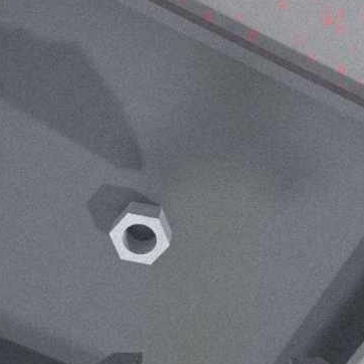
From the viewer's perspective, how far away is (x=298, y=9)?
183 mm

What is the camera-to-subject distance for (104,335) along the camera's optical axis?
0.236 meters

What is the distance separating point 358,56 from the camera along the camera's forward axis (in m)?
0.187

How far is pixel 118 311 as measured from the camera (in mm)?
231

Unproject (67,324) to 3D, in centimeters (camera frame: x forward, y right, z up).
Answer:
(23.5, -4.8, -5.9)

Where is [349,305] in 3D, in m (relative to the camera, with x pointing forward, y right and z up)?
(0.222, 0.066, -0.048)

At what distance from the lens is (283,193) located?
20.5cm

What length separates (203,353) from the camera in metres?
0.236

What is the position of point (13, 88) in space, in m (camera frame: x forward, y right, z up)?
(0.197, -0.058, 0.032)

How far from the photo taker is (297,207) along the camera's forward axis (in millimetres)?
207

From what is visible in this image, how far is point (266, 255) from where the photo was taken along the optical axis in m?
0.216

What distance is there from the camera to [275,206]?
207mm
